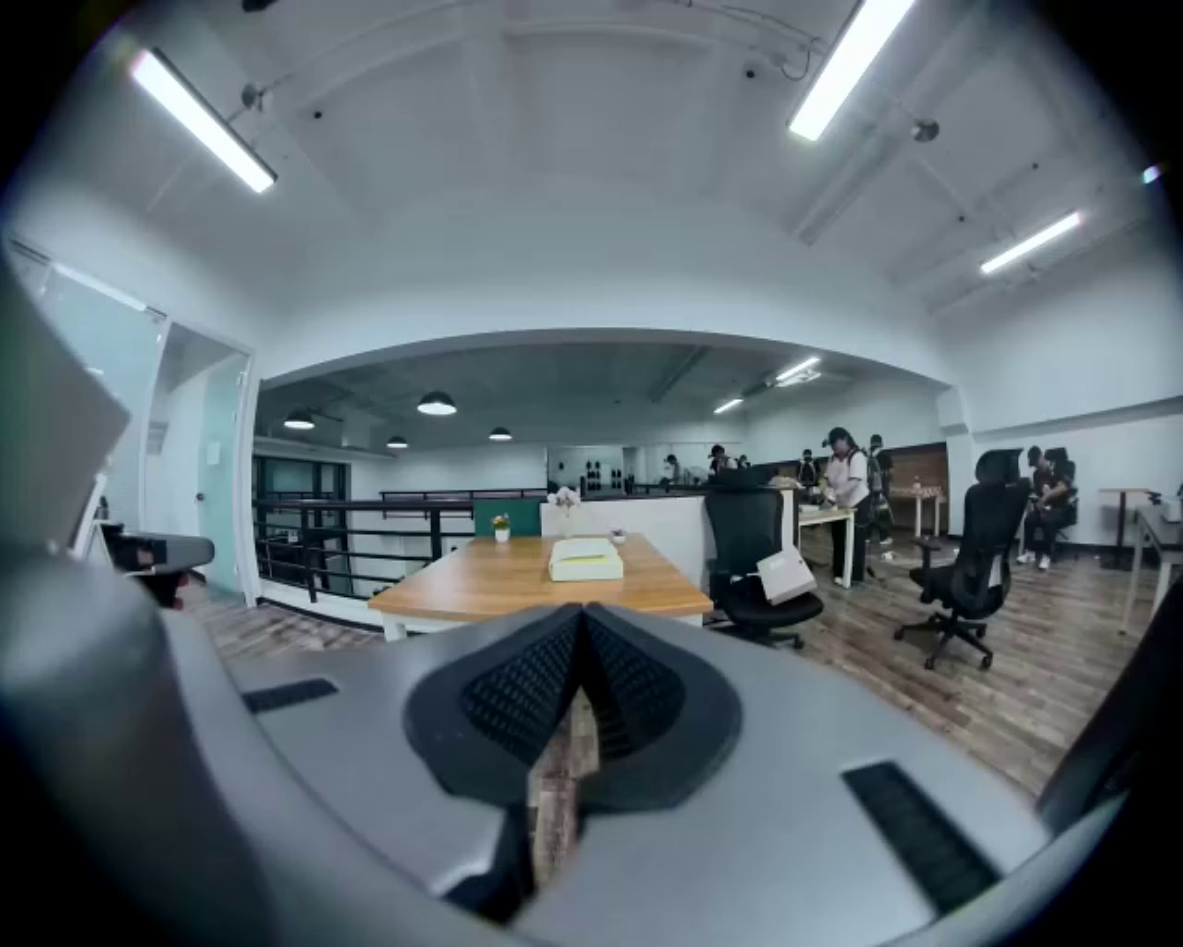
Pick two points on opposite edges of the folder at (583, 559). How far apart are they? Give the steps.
True size ≈ 24.8 cm
Edge pixels: (549, 559), (621, 559)
Size in the image = 621 − 549 = 72 px
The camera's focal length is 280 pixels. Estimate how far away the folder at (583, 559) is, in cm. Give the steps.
Distance from the camera = focal length × true size ÷ size in the image = 280 × 24.8 ÷ 72 = 96.4 cm
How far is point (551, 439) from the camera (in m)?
6.26
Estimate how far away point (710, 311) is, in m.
1.87
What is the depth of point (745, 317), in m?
1.88
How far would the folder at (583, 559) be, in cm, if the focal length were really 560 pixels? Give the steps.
Distance from the camera = focal length × true size ÷ size in the image = 560 × 24.8 ÷ 72 = 192.9 cm
